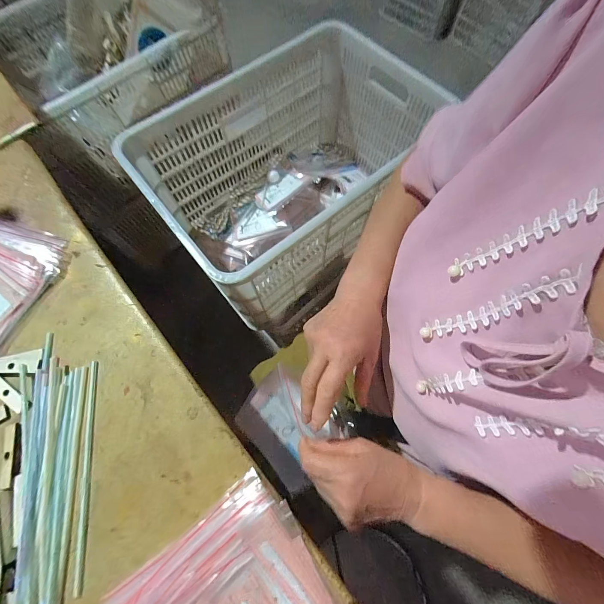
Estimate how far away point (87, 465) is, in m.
0.29
